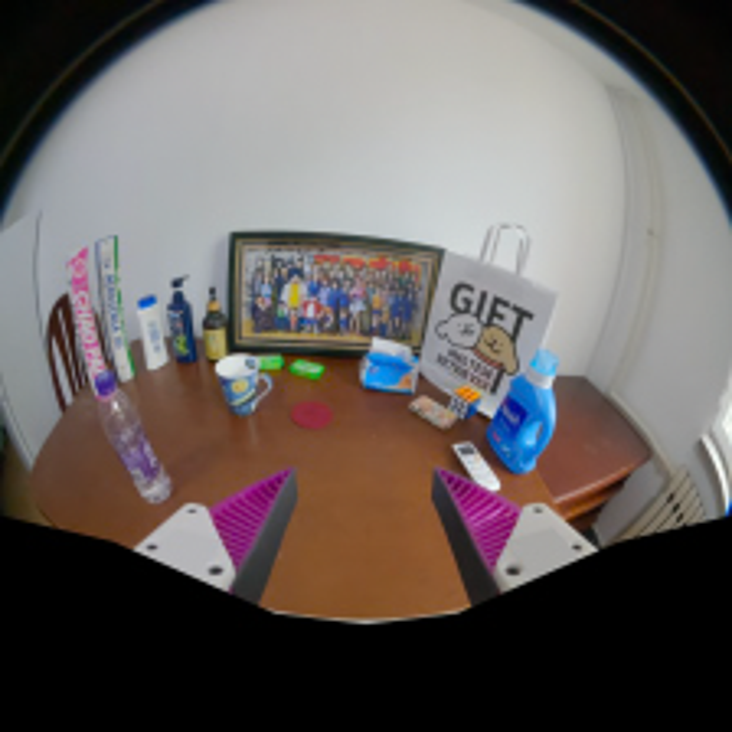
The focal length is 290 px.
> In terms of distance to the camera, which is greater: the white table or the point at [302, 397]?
not found
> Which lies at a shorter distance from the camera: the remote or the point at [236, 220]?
the remote
